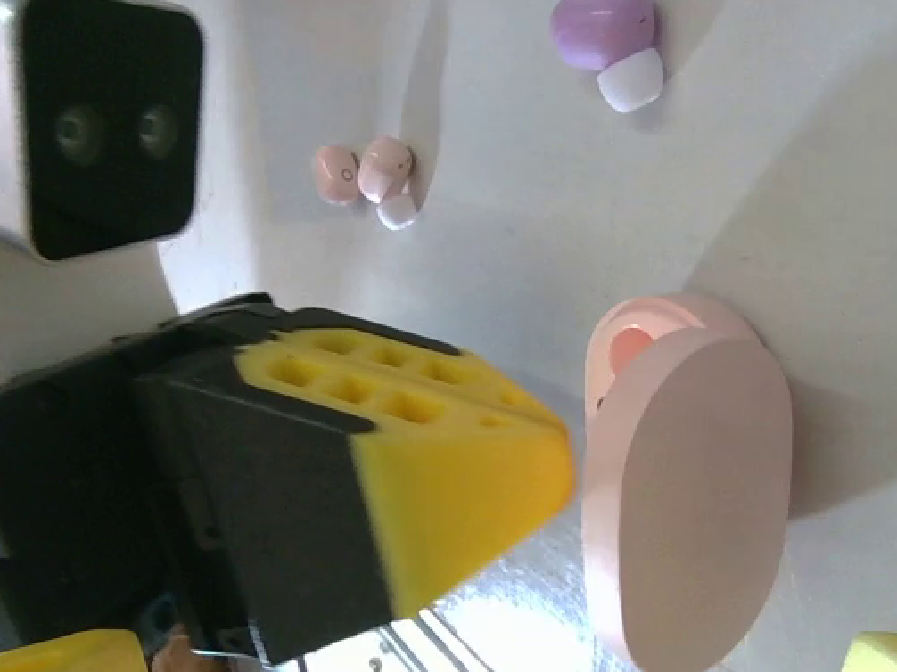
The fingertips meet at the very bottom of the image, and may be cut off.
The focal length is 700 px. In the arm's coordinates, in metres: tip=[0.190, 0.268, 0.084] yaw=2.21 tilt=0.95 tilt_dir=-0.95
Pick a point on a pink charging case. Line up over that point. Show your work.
Pink charging case: pixel (687, 478)
Spot straight below the gripper: (648, 584)
Error right in the image ≈ -0.003 m
Error up in the image ≈ 0.015 m
Image right, in the arm's axes = (cos(yaw), sin(yaw)) = (cos(2.21), sin(2.21)) = (-0.597, 0.803)
Image up, in the arm's axes = (-sin(yaw), cos(yaw)) = (-0.803, -0.597)
Move = error right × image right + error up × image up = -0.003 × (-0.597, 0.803) + 0.015 × (-0.803, -0.597) = (-0.010, -0.011) m
Target = tip + move = (0.190, 0.268) + (-0.010, -0.011) = (0.180, 0.257) m
Length of the move = √((-0.010)² + (-0.011)²) = 0.015 m
Lined up to begin with (within 0.02 m)? 0.015 < 0.02, so yes
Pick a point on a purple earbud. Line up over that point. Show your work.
Purple earbud: pixel (603, 29)
Spot straight below the gripper: (648, 584)
Error right in the image ≈ -0.050 m
Error up in the image ≈ 0.080 m
Image right, in the arm's axes = (cos(yaw), sin(yaw)) = (cos(2.21), sin(2.21)) = (-0.597, 0.803)
Image up, in the arm's axes = (-sin(yaw), cos(yaw)) = (-0.803, -0.597)
Move = error right × image right + error up × image up = -0.050 × (-0.597, 0.803) + 0.080 × (-0.803, -0.597) = (-0.034, -0.088) m
Target = tip + move = (0.190, 0.268) + (-0.034, -0.088) = (0.156, 0.180) m
Length of the move = √((-0.034)² + (-0.088)²) = 0.094 m
Lined up to begin with (within 0.02 m)? 0.094 ≥ 0.02, so no
